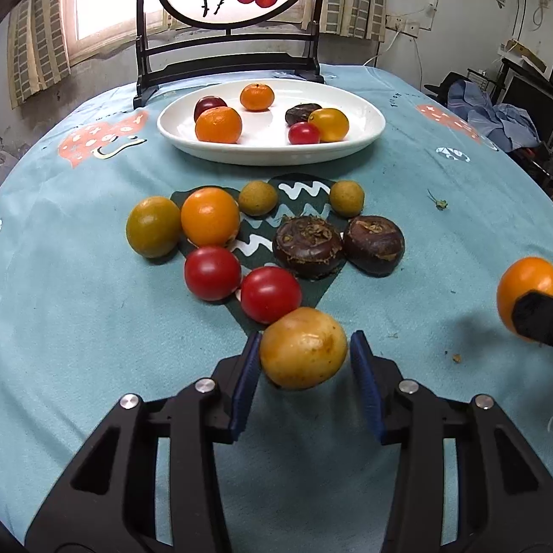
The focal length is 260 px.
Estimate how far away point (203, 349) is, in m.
0.122
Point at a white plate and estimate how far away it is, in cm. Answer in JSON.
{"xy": [269, 137], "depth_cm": 24.5}
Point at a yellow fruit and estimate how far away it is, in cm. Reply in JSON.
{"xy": [302, 350], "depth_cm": 9.6}
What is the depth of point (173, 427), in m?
0.055
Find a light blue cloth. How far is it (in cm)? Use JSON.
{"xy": [84, 323], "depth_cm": 11.6}
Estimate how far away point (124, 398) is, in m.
0.062
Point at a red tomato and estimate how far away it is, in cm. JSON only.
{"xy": [269, 292], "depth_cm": 12.0}
